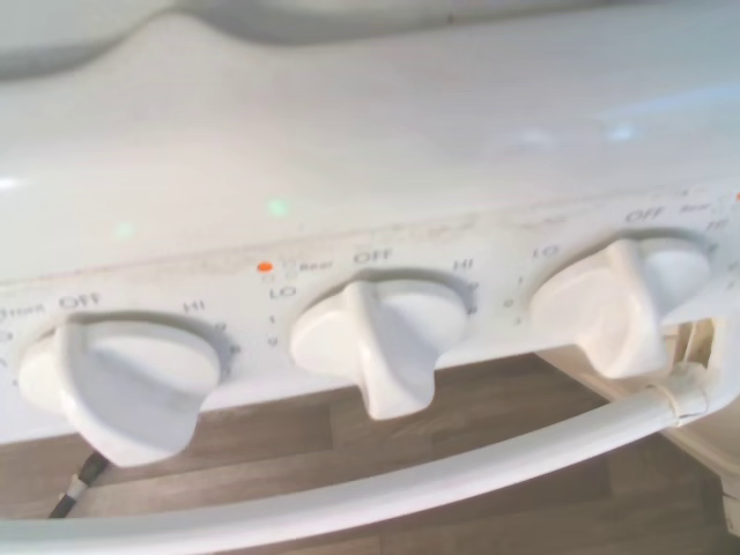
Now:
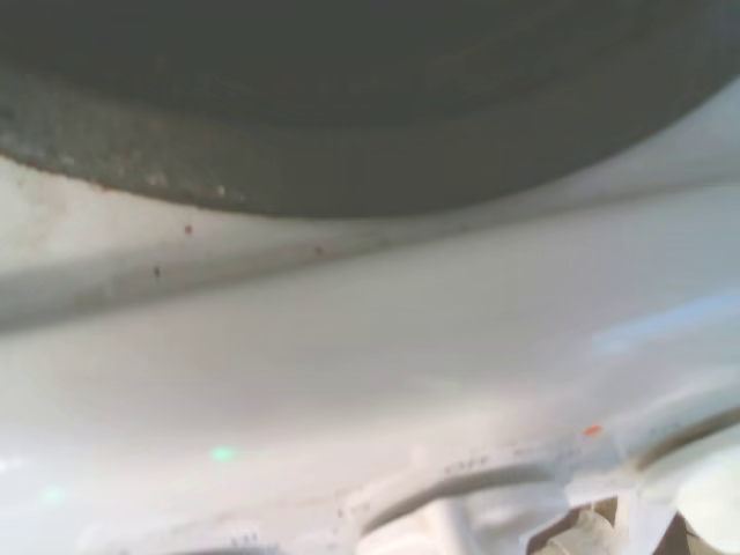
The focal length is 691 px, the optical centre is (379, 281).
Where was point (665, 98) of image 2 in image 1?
out of view
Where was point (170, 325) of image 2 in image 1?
[477, 43]
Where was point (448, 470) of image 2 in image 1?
[630, 217]
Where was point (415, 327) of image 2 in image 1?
[647, 61]
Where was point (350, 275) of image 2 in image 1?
[603, 19]
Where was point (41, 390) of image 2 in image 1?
[390, 79]
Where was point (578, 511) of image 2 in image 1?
[673, 361]
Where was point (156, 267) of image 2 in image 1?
[451, 16]
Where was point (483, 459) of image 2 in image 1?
[658, 211]
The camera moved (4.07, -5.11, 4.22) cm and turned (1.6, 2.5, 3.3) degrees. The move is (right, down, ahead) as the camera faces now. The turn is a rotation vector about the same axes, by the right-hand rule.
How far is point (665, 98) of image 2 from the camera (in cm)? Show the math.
Match in image 1: out of view, so can't triangulate
Depth ≈ 11.8 cm
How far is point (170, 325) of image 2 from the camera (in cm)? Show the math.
Match in image 1: (477, 43)
Lens distortion: small
Without the rotation = (477, 43) rotated by (-1.6, -2.5, -3.3) degrees = (433, 61)
Disparity in y = 61 - 325 = -264 px
Pixels from centre = 61 - 281 = -220 px
Depth = (focal length × move down - pixels from centre × move ahead) / disparity = (691 × (-5.11) - (-220) × 4.22) / (-264) = (-3531.01 - (-928.4)) / (-264) = -2602.61 / (-264) = 9.9 cm
